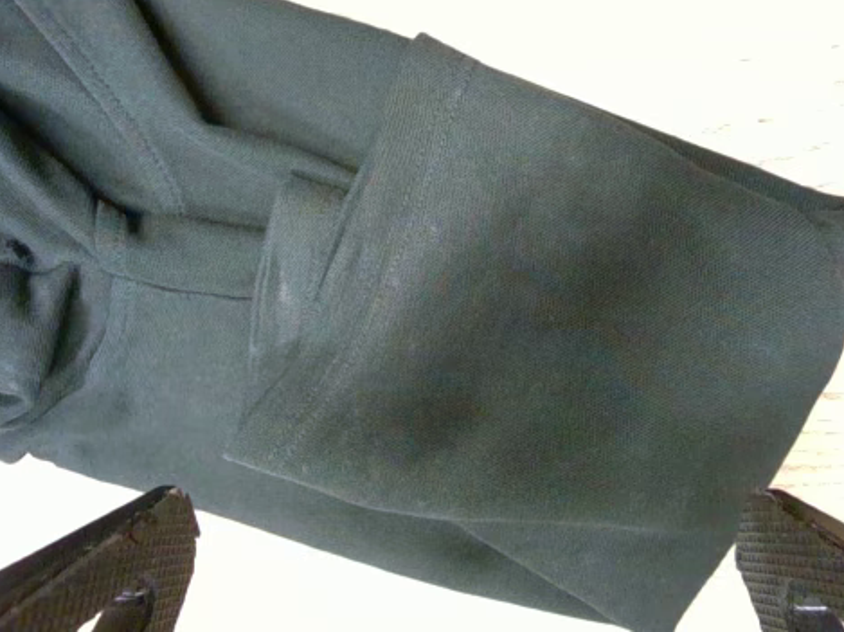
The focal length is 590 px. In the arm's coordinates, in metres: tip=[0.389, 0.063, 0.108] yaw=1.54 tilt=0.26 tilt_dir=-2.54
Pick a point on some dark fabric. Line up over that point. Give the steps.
Dark fabric: at (317, 279)
Where the gripper would land: (513, 348)
Gap right in the image ≈ -0.065 m
Gap up in the image ≈ 0.020 m
Image right, in the arm's axes = (cos(yaw), sin(yaw)) = (cos(1.54), sin(1.54)) = (0.031, 1.000)
Image up, in the arm's axes = (-sin(yaw), cos(yaw)) = (-1.000, 0.031)
Move = gap right * image right + gap up * image up = -0.065 * (0.031, 1.000) + 0.020 * (-1.000, 0.031) = (-0.022, -0.064) m
Goal = tip + move = (0.389, 0.063) + (-0.022, -0.064) = (0.367, -0.001) m
Distance to move = sqrt((-0.022)^2 + (-0.064)^2) = 0.068 m
Lined up before the move (within 0.02 m)? 0.068 >= 0.02, so no
